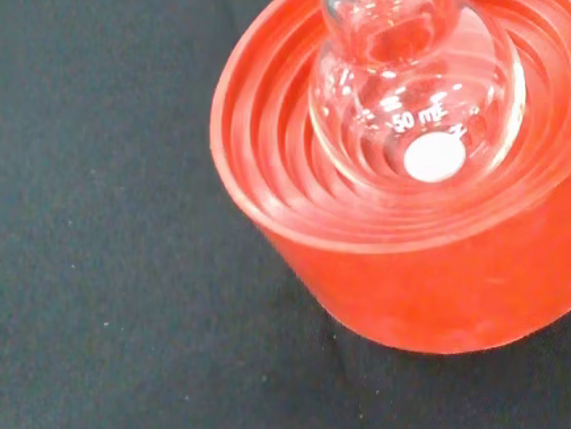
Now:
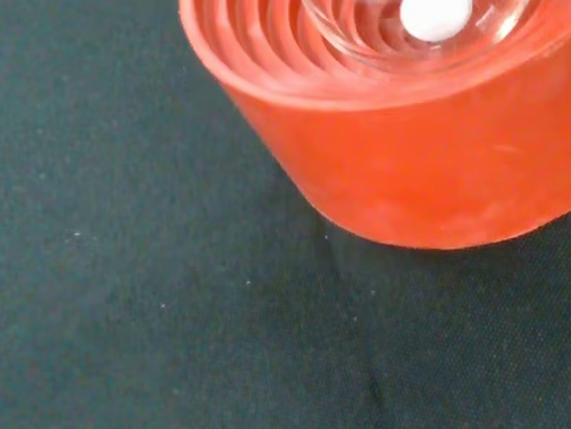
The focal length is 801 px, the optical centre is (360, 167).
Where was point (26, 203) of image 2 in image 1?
[59, 292]
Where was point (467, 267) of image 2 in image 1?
[461, 371]
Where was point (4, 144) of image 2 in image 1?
[37, 233]
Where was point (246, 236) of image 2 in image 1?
[262, 332]
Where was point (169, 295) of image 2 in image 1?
[192, 386]
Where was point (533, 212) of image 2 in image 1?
[519, 326]
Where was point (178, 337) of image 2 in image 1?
[201, 427]
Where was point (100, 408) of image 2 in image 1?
out of view
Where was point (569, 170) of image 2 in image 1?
[550, 293]
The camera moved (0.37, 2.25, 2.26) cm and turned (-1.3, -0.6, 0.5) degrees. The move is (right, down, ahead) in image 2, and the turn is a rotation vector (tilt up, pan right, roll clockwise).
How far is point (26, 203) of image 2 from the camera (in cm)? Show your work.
In image 1: (59, 292)
Lens distortion: small
Corrected for the turn = (59, 292) rotated by (1.3, 0.6, -0.5) degrees = (71, 276)
Parallax in y = 276 - 203 = 73 px
Pixels from centre = 276 - 167 = 109 px
Depth = (focal length * move down - pixels from centre * move ahead) / parallax = (801 * 2.25 - 109 * 2.26) / 73 = (1802.25 - 246.34) / 73 = 1555.91 / 73 = 21.3 cm
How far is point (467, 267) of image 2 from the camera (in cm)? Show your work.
In image 1: (461, 371)
Lens distortion: small
Corrected for the turn = (461, 371) rotated by (1.3, 0.6, -0.5) degrees = (471, 351)
Parallax in y = 351 - 267 = 84 px
Pixels from centre = 351 - 167 = 184 px
Depth = (focal length * move down - pixels from centre * move ahead) / parallax = (801 * 2.25 - 184 * 2.26) / 84 = (1802.25 - 415.84) / 84 = 1386.41 / 84 = 16.5 cm
